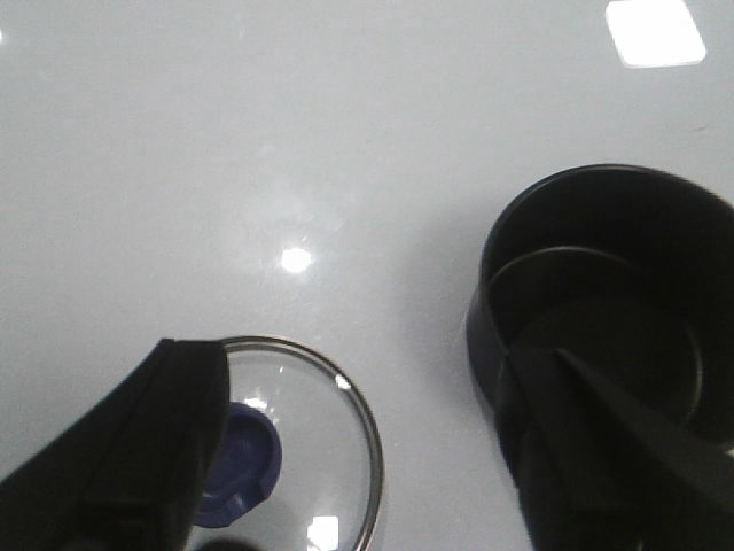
Estimate depth: the spot at pixel (384, 137). Measure in mm.
=> 460 millimeters
Give me the range from the camera to the spot at pixel (96, 210). Measure in mm.
=> 422 millimeters
Is the spot at pixel (72, 367) further back in the scene than the spot at pixel (443, 63)?
=> nope
Which of these two is further from the camera: the spot at pixel (311, 428), the spot at pixel (555, 138)?
=> the spot at pixel (555, 138)
